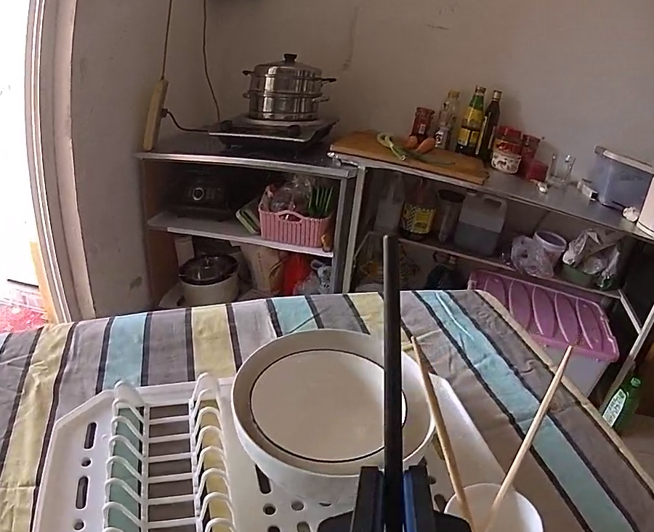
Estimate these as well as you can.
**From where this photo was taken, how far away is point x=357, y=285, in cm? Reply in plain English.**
Approximately 158 centimetres.

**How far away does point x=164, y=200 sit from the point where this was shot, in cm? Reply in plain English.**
156 centimetres from the camera.

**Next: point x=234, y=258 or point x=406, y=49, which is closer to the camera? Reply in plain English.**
That's point x=406, y=49.

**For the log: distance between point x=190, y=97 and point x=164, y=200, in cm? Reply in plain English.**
approx 40 centimetres

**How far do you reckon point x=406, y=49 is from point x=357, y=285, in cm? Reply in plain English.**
Straight line: 90 centimetres.

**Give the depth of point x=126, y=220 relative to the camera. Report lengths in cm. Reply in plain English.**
Depth: 141 centimetres.

